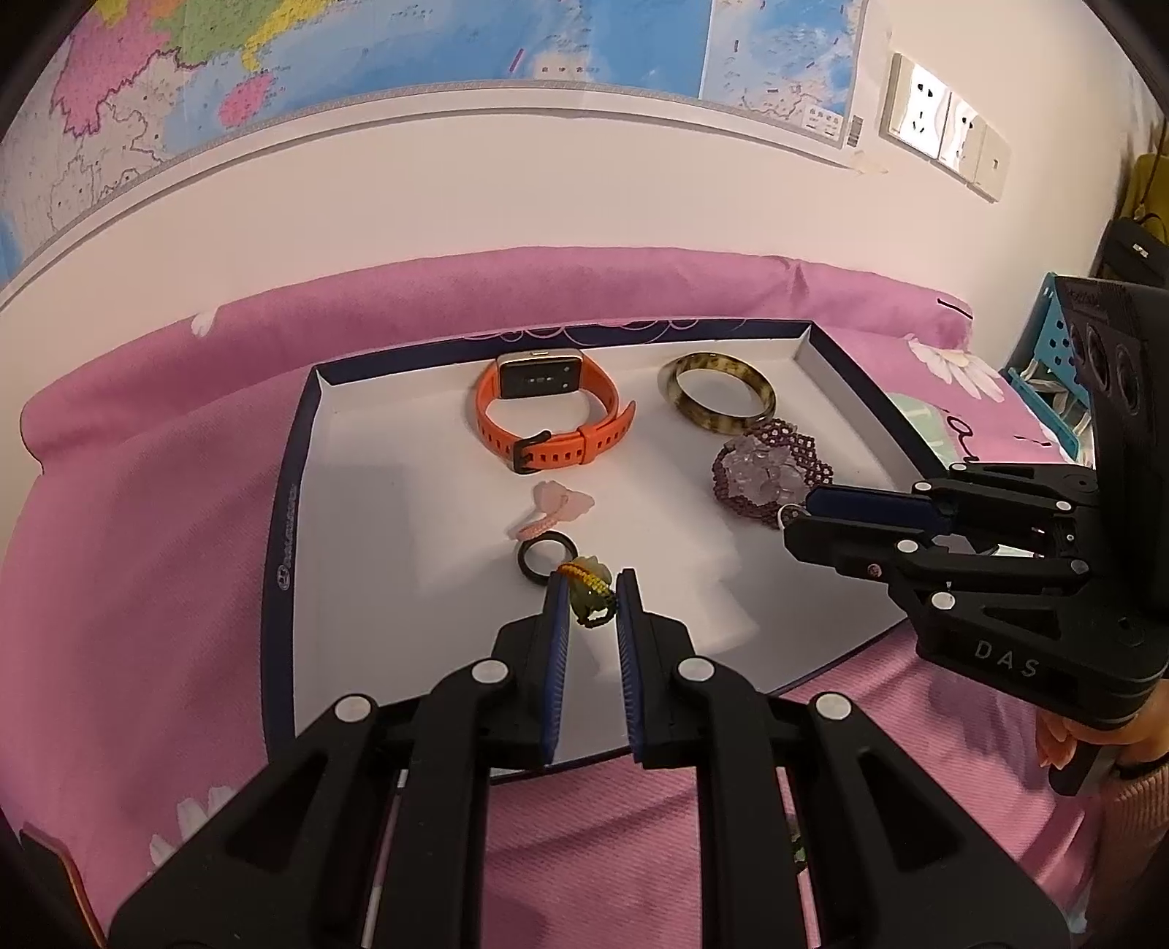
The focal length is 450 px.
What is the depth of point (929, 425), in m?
0.243
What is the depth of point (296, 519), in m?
0.143
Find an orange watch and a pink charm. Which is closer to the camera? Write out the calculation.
Orange watch: pixel (541, 370), depth: about 21.1 cm
Pink charm: pixel (562, 505), depth: about 17.7 cm
Comparison: 17.7 < 21.1
Closer: pink charm
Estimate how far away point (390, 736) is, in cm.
6.5
